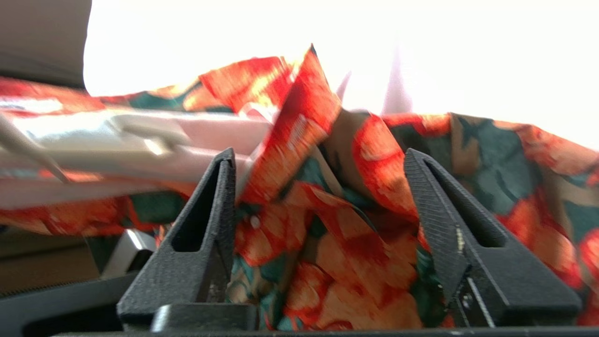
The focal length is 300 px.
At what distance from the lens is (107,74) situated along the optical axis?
62.1 centimetres

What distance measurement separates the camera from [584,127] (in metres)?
0.160

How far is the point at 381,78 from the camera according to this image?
0.780ft

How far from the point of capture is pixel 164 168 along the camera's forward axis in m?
0.156

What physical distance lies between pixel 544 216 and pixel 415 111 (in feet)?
0.336

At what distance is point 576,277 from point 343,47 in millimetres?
219

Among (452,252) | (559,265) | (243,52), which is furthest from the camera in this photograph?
(243,52)

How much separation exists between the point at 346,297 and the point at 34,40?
1.517 m

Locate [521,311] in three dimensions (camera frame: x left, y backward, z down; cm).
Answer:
(-4.6, -6.1, 2.9)

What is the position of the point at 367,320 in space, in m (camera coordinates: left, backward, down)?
(-0.053, -0.236, 0.120)

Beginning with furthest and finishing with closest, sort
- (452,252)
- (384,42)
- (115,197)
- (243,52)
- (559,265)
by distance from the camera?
(243,52) > (384,42) > (115,197) > (559,265) > (452,252)

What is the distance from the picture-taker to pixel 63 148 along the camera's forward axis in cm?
16.2

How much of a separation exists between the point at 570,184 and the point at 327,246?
170 mm

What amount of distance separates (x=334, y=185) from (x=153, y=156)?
99 mm

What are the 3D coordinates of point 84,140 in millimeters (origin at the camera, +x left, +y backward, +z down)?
(116, -162, -15)

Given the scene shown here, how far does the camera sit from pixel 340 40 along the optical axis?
0.263 metres

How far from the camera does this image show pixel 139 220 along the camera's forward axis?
197 mm

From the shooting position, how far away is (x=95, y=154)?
16.0 centimetres

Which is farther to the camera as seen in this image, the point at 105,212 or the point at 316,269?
the point at 316,269

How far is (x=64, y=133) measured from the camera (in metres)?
0.162

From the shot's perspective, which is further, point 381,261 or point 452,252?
point 381,261

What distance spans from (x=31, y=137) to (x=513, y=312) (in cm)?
22.0

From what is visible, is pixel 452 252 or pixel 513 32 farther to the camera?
pixel 513 32
